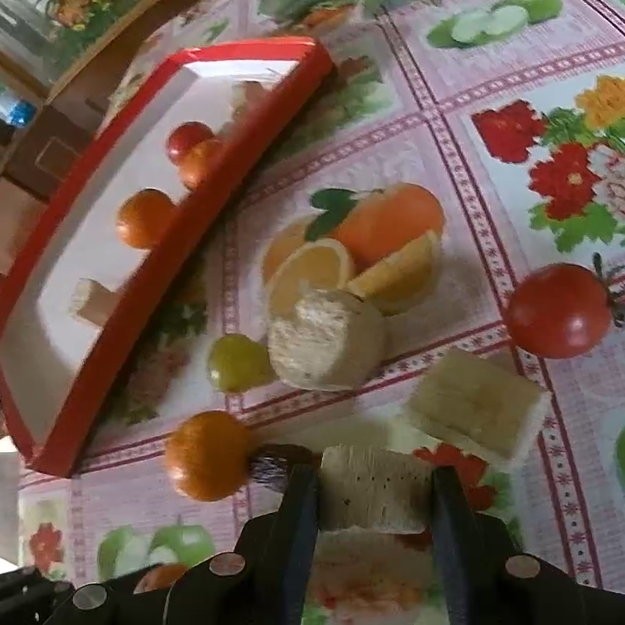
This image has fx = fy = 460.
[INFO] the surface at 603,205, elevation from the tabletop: 0.0 cm
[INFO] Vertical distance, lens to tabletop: 14.5 cm
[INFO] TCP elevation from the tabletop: 2.3 cm
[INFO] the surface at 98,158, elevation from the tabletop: 2.6 cm
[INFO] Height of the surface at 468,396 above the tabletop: 2.6 cm
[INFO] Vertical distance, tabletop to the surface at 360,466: 4.3 cm
